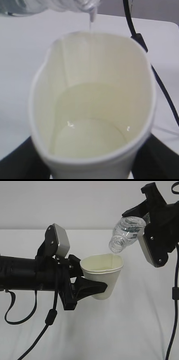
Operator: What distance separates the surface at (x=17, y=120) from the surface at (x=15, y=159)?
A. 10 in B. 7 in
Robot: A
Operator: What's the camera's distance to the surface at (x=10, y=143)?
A. 4 in B. 7 in C. 11 in
Robot: C
Operator: Could you tell me how far apart the surface at (x=10, y=143) and the surface at (x=24, y=155) really are?
A. 4 in B. 2 in C. 9 in
Robot: C
Operator: what is distance of the surface at (x=15, y=159) to the camera
A. 5 in B. 7 in C. 3 in D. 10 in
Robot: C
Operator: How far does the surface at (x=24, y=133) sit from the surface at (x=159, y=103)?
A. 13 in B. 9 in
Robot: B
Operator: Find which of the surface at (x=159, y=103) and the surface at (x=24, y=155) lies farther from the camera.
A. the surface at (x=159, y=103) B. the surface at (x=24, y=155)
Robot: A
Operator: Order the surface at (x=149, y=152) and the surface at (x=17, y=120) by distance to the camera: which is closest?
A. the surface at (x=149, y=152) B. the surface at (x=17, y=120)
Robot: A
Operator: Tell me how far into the scene the surface at (x=24, y=133) sits, measured from the camera.
A. 12 in B. 8 in
Robot: A
